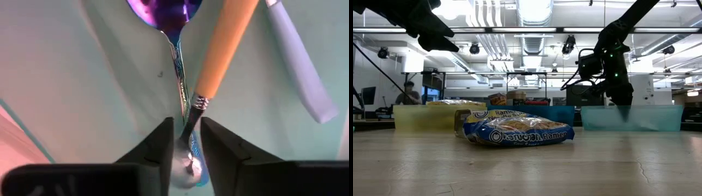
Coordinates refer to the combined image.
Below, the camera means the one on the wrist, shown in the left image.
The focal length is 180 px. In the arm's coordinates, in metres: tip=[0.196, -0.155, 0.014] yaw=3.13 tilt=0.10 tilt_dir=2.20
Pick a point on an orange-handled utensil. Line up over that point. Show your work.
Orange-handled utensil: at (192, 117)
Where the gripper would land: (187, 115)
Gap right in the image: about 0.003 m
Gap up in the image: about 0.000 m
Image right, in the arm's axes = (cos(yaw), sin(yaw)) = (cos(3.13), sin(3.13)) = (-1.000, 0.012)
Image up, in the arm's axes = (-sin(yaw), cos(yaw)) = (-0.012, -1.000)
Move = gap right * image right + gap up * image up = 0.003 * (-1.000, 0.012) + 0.000 * (-0.012, -1.000) = (-0.003, 0.000) m
Goal = tip + move = (0.196, -0.155) + (-0.003, 0.000) = (0.193, -0.155) m
Distance to move = sqrt((-0.003)^2 + 0.000^2) = 0.003 m
Lined up to begin with (within 0.02 m)? 0.003 < 0.02, so yes
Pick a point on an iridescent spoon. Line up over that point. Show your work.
Iridescent spoon: at (177, 65)
Where the gripper would land: (187, 115)
Gap right in the image: about -0.006 m
Gap up in the image: about 0.033 m
Image right, in the arm's axes = (cos(yaw), sin(yaw)) = (cos(3.13), sin(3.13)) = (-1.000, 0.012)
Image up, in the arm's axes = (-sin(yaw), cos(yaw)) = (-0.012, -1.000)
Move = gap right * image right + gap up * image up = -0.006 * (-1.000, 0.012) + 0.033 * (-0.012, -1.000) = (0.006, -0.033) m
Goal = tip + move = (0.196, -0.155) + (0.006, -0.033) = (0.202, -0.188) m
Distance to move = sqrt(0.006^2 + (-0.033)^2) = 0.034 m
Lined up to begin with (within 0.02 m)? 0.034 >= 0.02, so no
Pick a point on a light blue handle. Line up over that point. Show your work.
Light blue handle: at (298, 60)
Where the gripper would land: (187, 115)
Gap right in the image: about 0.071 m
Gap up in the image: about 0.038 m
Image right, in the arm's axes = (cos(yaw), sin(yaw)) = (cos(3.13), sin(3.13)) = (-1.000, 0.012)
Image up, in the arm's axes = (-sin(yaw), cos(yaw)) = (-0.012, -1.000)
Move = gap right * image right + gap up * image up = 0.071 * (-1.000, 0.012) + 0.038 * (-0.012, -1.000) = (-0.071, -0.037) m
Goal = tip + move = (0.196, -0.155) + (-0.071, -0.037) = (0.125, -0.192) m
Distance to move = sqrt((-0.071)^2 + (-0.037)^2) = 0.080 m
Lined up to begin with (within 0.02 m)? 0.080 >= 0.02, so no
